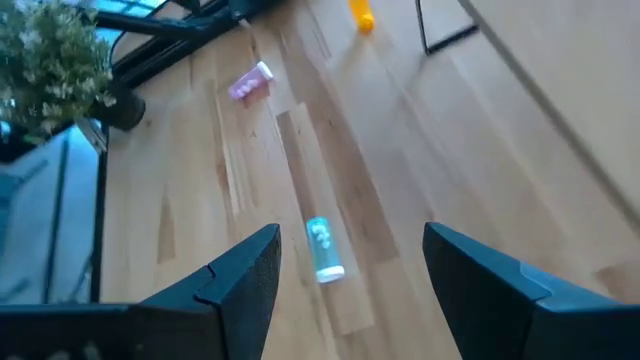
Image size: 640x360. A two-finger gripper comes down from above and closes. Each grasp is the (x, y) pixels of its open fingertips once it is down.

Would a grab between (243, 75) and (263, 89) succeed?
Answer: Yes

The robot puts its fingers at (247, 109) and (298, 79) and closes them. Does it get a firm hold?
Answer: No

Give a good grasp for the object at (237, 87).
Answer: [[228, 97], [274, 68]]

